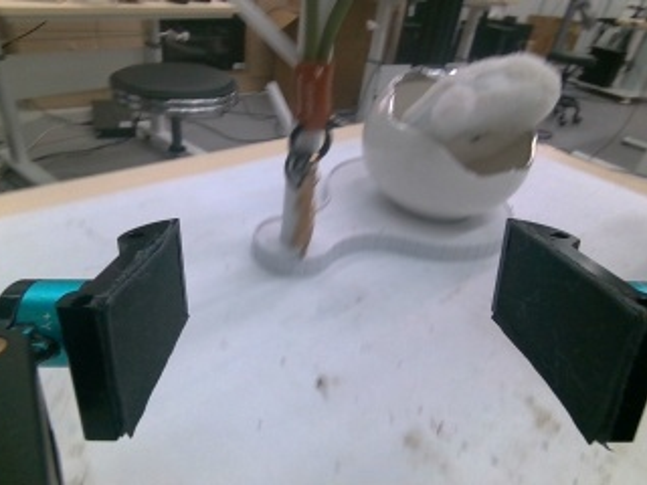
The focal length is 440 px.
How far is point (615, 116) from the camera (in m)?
3.657
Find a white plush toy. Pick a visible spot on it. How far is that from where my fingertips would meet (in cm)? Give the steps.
Where the fingertips would meet: at (341, 267), depth ≈ 11.2 cm
White plush toy: at (488, 106), depth ≈ 28.9 cm
Forward = object depth − fingertip depth = 28.9 − 11.2 = 17.7 cm
Right of the fingertips ≈ 11.5 cm
Down from the fingertips ≈ -9.6 cm
Distance = √(forward² + right² + down²) = √(17.7² + 11.5² + (-9.6)²) = 23.2 cm
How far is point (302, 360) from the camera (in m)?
0.237
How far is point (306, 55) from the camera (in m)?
0.243
